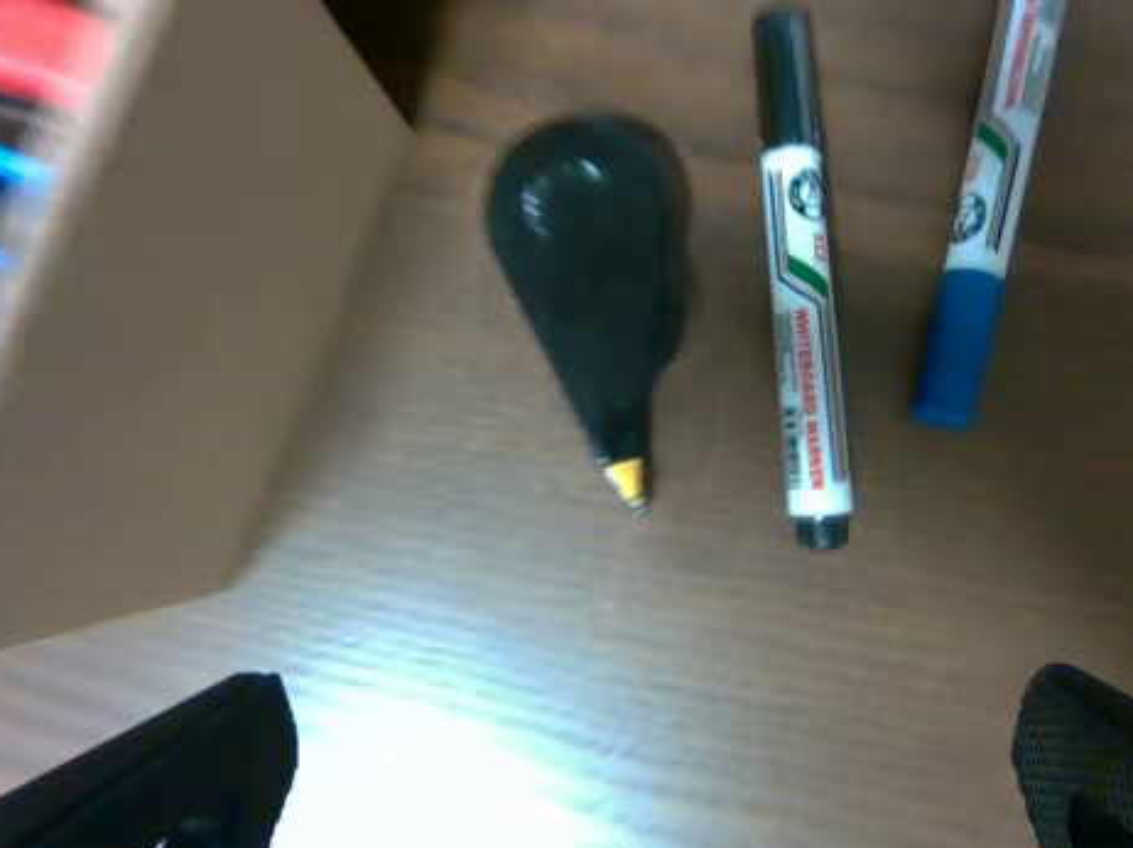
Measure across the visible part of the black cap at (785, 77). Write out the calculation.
True size ≈ 1.5 cm
Endpoints: (756, 80), (814, 75)
Size in the image = sqrt((814 - 756)^2 + (80 - 75)^2) = 58 px
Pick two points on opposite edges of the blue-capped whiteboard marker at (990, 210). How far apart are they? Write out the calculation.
True size ≈ 1.5 cm
Endpoints: (959, 204), (1019, 217)
Size in the image = sqrt((1019 - 959)^2 + (217 - 204)^2) = 61 px
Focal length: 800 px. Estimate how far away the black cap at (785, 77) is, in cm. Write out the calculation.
Distance = focal length * true size / size in the image = 800 * 1.5 / 58 = 20.7 cm
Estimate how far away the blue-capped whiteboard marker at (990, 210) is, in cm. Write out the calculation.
Distance = focal length * true size / size in the image = 800 * 1.5 / 61 = 19.7 cm
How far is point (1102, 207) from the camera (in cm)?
21.1
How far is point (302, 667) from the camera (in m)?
0.208
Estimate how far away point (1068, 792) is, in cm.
8.2
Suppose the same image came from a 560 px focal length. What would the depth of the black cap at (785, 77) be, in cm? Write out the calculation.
Distance = focal length * true size / size in the image = 560 * 1.5 / 58 = 14.5 cm
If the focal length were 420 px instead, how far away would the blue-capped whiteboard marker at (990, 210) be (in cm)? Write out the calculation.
Distance = focal length * true size / size in the image = 420 * 1.5 / 61 = 10.3 cm
